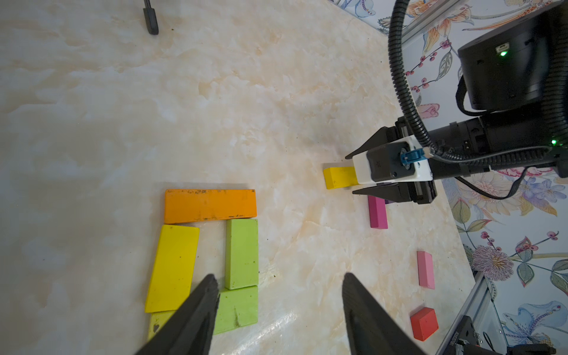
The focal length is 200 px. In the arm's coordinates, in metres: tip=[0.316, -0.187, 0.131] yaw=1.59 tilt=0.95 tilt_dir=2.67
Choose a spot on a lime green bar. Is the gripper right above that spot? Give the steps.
Lime green bar: pixel (242, 254)
Going straight down, the gripper lands at: (212, 266)
Offset right in the picture: about 0.024 m
Offset up in the picture: about 0.011 m
Picture right, in the arm's axes = (cos(yaw), sin(yaw)) = (cos(1.59), sin(1.59)) = (-0.019, 1.000)
Picture up, in the arm's axes = (-sin(yaw), cos(yaw)) = (-1.000, -0.019)
Move = offset right * picture right + offset up * picture up = 0.024 * (-0.019, 1.000) + 0.011 * (-1.000, -0.019) = (-0.011, 0.024) m
Goal = tip + move = (0.316, -0.187) + (-0.011, 0.024) = (0.305, -0.163) m
Distance to move = sqrt((-0.011)^2 + 0.024^2) = 0.026 m
Lined up (within 0.02 m)? 0.026 >= 0.02, so no
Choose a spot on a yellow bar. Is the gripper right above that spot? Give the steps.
Yellow bar: pixel (172, 266)
Going straight down, the gripper lands at: (212, 266)
Offset right in the picture: about -0.036 m
Offset up in the picture: about 0.003 m
Picture right, in the arm's axes = (cos(yaw), sin(yaw)) = (cos(1.59), sin(1.59)) = (-0.019, 1.000)
Picture up, in the arm's axes = (-sin(yaw), cos(yaw)) = (-1.000, -0.019)
Move = offset right * picture right + offset up * picture up = -0.036 * (-0.019, 1.000) + 0.003 * (-1.000, -0.019) = (-0.002, -0.036) m
Goal = tip + move = (0.316, -0.187) + (-0.002, -0.036) = (0.314, -0.223) m
Distance to move = sqrt((-0.002)^2 + (-0.036)^2) = 0.036 m
Lined up (within 0.02 m)? 0.036 >= 0.02, so no
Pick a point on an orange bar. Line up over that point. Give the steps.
Orange bar: pixel (210, 205)
Going straight down, the gripper lands at: (212, 266)
Offset right in the picture: about -0.011 m
Offset up in the picture: about 0.051 m
Picture right, in the arm's axes = (cos(yaw), sin(yaw)) = (cos(1.59), sin(1.59)) = (-0.019, 1.000)
Picture up, in the arm's axes = (-sin(yaw), cos(yaw)) = (-1.000, -0.019)
Move = offset right * picture right + offset up * picture up = -0.011 * (-0.019, 1.000) + 0.051 * (-1.000, -0.019) = (-0.051, -0.012) m
Goal = tip + move = (0.316, -0.187) + (-0.051, -0.012) = (0.265, -0.199) m
Distance to move = sqrt((-0.051)^2 + (-0.012)^2) = 0.052 m
Already lined up (within 0.02 m)? 0.052 >= 0.02, so no
